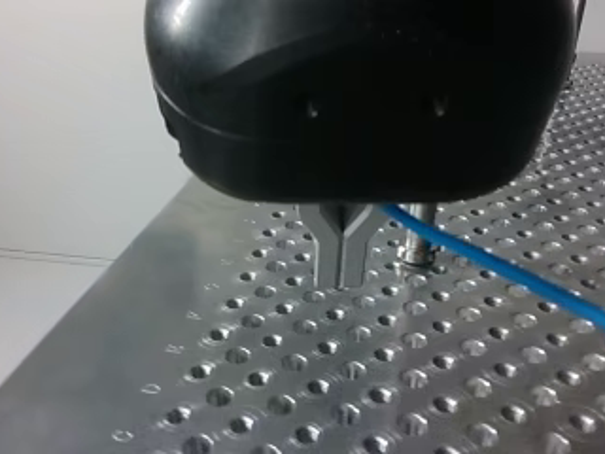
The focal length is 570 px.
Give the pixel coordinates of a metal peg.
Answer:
[420, 243]

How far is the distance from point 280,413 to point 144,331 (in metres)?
0.066

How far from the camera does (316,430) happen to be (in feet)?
0.557

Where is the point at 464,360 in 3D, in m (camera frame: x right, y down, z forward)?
(0.056, 0.046, 0.197)

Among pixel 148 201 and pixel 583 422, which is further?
pixel 148 201

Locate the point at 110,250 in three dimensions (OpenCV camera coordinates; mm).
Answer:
(-499, 62, 1488)

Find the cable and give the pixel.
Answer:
(541,292)

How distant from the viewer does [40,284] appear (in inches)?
56.65

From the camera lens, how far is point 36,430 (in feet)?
0.556

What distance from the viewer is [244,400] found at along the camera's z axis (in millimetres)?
181

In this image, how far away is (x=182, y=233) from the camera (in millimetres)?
278

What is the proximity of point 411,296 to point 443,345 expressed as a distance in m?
0.031

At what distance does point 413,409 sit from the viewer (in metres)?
0.177

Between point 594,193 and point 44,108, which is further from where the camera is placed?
point 44,108

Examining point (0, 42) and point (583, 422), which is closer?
point (583, 422)

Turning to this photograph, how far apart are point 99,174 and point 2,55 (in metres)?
0.324

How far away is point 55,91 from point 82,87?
0.220 feet

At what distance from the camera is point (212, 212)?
0.299 m

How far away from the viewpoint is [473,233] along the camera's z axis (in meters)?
0.277
